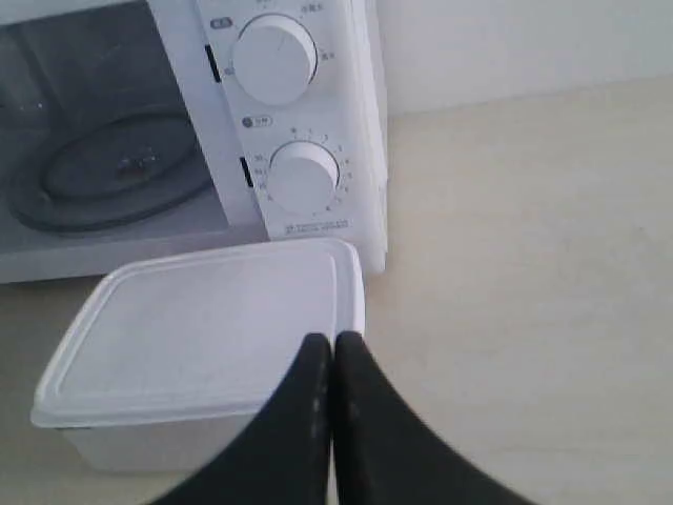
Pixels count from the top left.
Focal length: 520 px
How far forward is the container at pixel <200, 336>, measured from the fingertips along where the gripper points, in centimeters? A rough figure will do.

17 centimeters

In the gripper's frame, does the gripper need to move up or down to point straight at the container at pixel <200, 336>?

down

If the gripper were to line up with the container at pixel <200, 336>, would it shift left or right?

left

